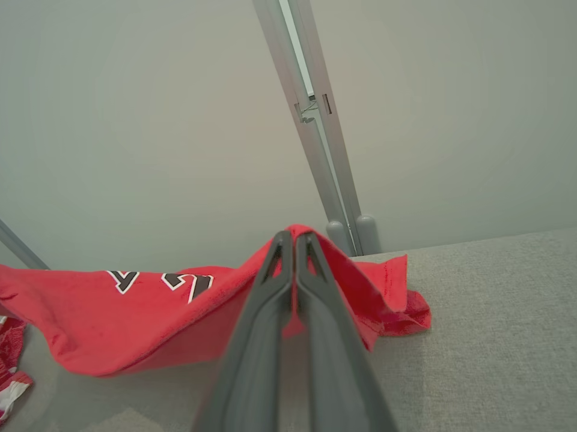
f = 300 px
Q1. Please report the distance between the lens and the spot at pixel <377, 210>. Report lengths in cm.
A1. 60.4 cm

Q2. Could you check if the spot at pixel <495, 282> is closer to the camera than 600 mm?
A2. yep

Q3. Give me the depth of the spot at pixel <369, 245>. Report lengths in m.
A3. 0.652 m

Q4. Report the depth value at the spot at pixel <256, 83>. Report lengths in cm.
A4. 50.7 cm

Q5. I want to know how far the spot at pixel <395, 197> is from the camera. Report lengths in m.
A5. 0.582 m

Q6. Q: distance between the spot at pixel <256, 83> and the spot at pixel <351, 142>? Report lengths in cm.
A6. 19.7 cm

